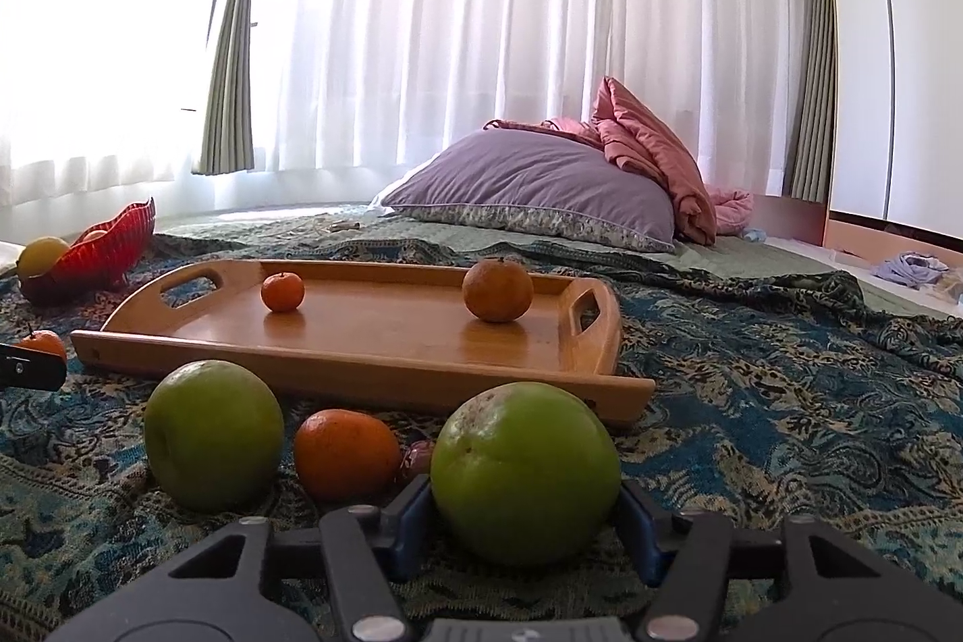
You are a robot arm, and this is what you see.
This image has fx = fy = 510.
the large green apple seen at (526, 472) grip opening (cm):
4.7
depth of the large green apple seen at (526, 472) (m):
0.115
